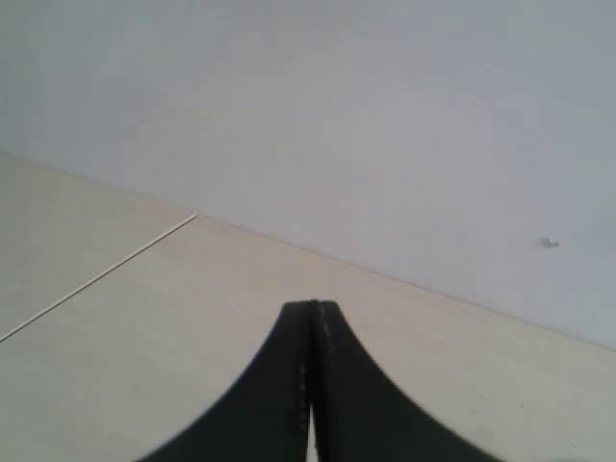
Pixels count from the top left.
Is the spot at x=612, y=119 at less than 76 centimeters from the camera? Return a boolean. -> true
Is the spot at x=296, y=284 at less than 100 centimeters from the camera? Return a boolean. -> true
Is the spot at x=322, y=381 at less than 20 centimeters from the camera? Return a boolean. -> true
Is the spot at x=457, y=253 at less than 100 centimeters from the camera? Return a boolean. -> true
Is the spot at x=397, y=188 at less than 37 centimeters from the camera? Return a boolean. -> false
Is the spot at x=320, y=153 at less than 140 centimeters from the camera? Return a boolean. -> true
